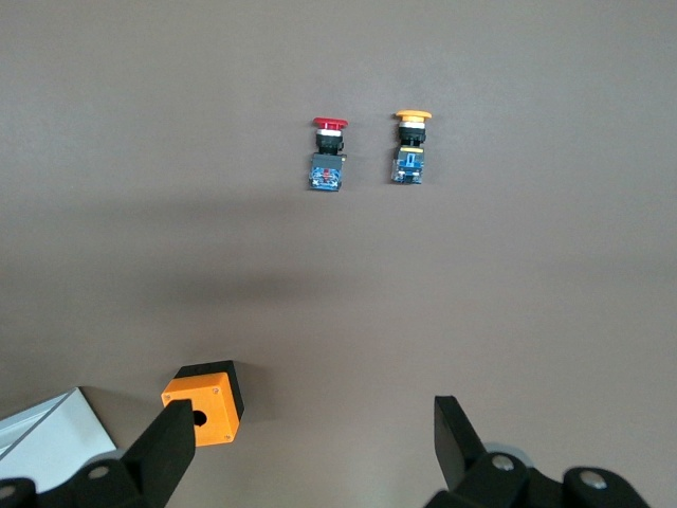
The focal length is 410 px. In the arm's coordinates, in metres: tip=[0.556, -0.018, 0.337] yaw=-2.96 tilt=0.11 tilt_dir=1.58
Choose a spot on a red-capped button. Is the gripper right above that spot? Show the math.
Red-capped button: pixel (328, 153)
Spot straight below the gripper: (334, 242)
Gap right in the image ≈ -0.004 m
Gap up in the image ≈ 0.103 m
Image right, in the arm's axes = (cos(yaw), sin(yaw)) = (cos(-2.96), sin(-2.96)) = (-0.984, -0.181)
Image up, in the arm's axes = (-sin(yaw), cos(yaw)) = (0.181, -0.984)
Move = gap right × image right + gap up × image up = -0.004 × (-0.984, -0.181) + 0.103 × (0.181, -0.984) = (0.023, -0.101) m
Goal = tip + move = (0.556, -0.018) + (0.023, -0.101) = (0.579, -0.119) m
Length of the move = √(0.023² + (-0.101)²) = 0.104 m
Lined up (within 0.02 m)? 0.104 ≥ 0.02, so no
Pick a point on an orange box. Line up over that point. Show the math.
Orange box: pixel (203, 402)
Spot straight below the gripper: (334, 242)
Gap right in the image ≈ -0.156 m
Gap up in the image ≈ -0.178 m
Image right, in the arm's axes = (cos(yaw), sin(yaw)) = (cos(-2.96), sin(-2.96)) = (-0.984, -0.181)
Image up, in the arm's axes = (-sin(yaw), cos(yaw)) = (0.181, -0.984)
Move = gap right × image right + gap up × image up = -0.156 × (-0.984, -0.181) + (-0.178) × (0.181, -0.984) = (0.121, 0.203) m
Goal = tip + move = (0.556, -0.018) + (0.121, 0.203) = (0.677, 0.185) m
Length of the move = √(0.121² + 0.203²) = 0.236 m
Lined up before moving (within 0.02 m)? 0.236 ≥ 0.02, so no
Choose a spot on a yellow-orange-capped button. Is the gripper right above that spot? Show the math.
Yellow-orange-capped button: pixel (410, 146)
Spot straight below the gripper: (334, 242)
Gap right in the image ≈ 0.084 m
Gap up in the image ≈ 0.111 m
Image right, in the arm's axes = (cos(yaw), sin(yaw)) = (cos(-2.96), sin(-2.96)) = (-0.984, -0.181)
Image up, in the arm's axes = (-sin(yaw), cos(yaw)) = (0.181, -0.984)
Move = gap right × image right + gap up × image up = 0.084 × (-0.984, -0.181) + 0.111 × (0.181, -0.984) = (-0.063, -0.124) m
Goal = tip + move = (0.556, -0.018) + (-0.063, -0.124) = (0.493, -0.142) m
Length of the move = √((-0.063)² + (-0.124)²) = 0.139 m
Lined up (within 0.02 m)? 0.139 ≥ 0.02, so no
